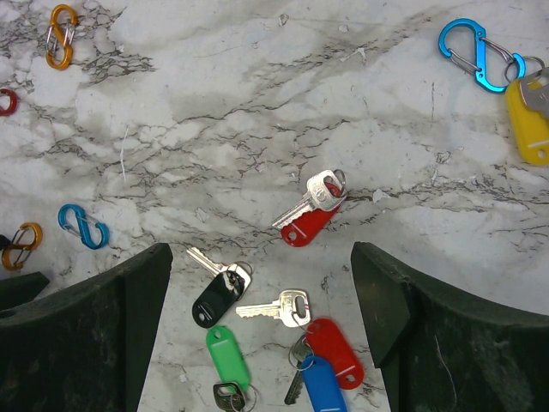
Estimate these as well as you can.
Assuming the axes x right, y up, z backward, what is the location of the blue clip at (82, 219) in cm relative to the camera?
(-15.5, -0.9, -26.9)

